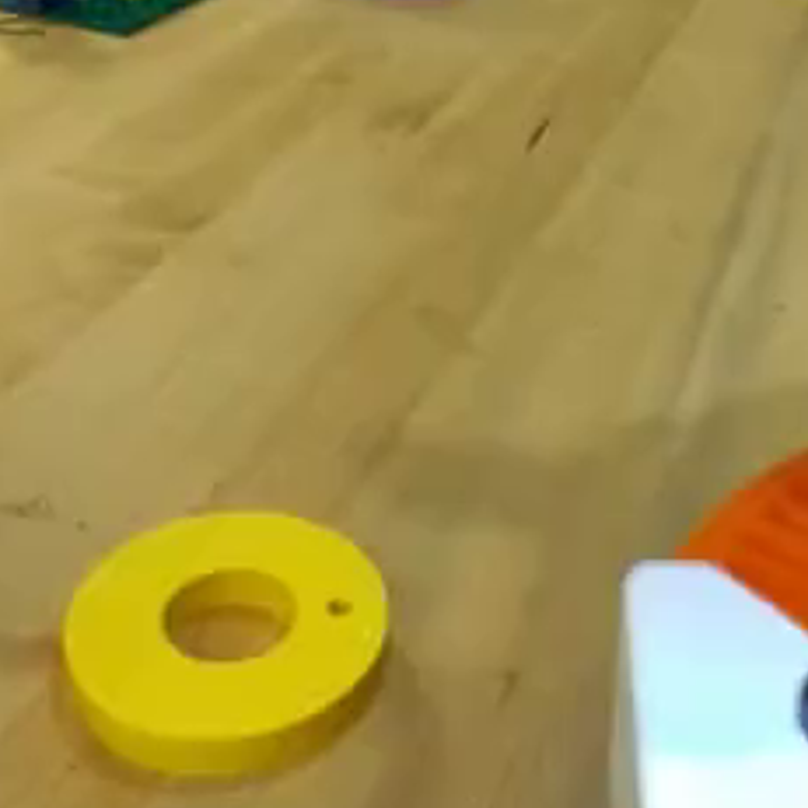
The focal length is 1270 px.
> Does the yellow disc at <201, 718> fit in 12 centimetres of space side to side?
Yes.
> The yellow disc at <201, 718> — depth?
Around 32.8 centimetres.
